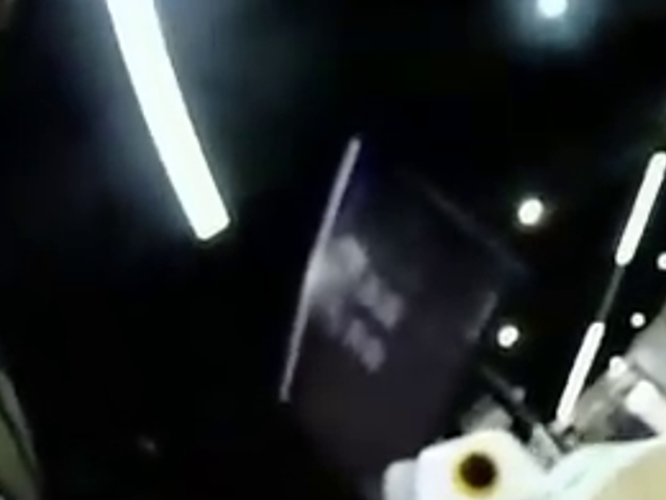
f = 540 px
Operator: how far between the point at 587,337 and the point at 616,134
A: 8.31 m
B: 4.62 m
C: 2.57 m
Robot: C
Operator: Determine whether the point at 616,134 is positioned at a distance of less than 2 m from the camera.
A: Yes
B: No
Robot: B
Operator: Depth estimate for the point at 664,306, please.
A: 5.24 m
B: 8.82 m
C: 3.12 m
Robot: A
Operator: Tell me how much more distant the point at 644,147 is than the point at 124,160.
A: 1.55 m
B: 2.84 m
C: 0.84 m
Robot: A
Operator: From where this photo was taken, how far away is the point at 587,337?
A: 7.84 m
B: 5.25 m
C: 11.70 m
Robot: B
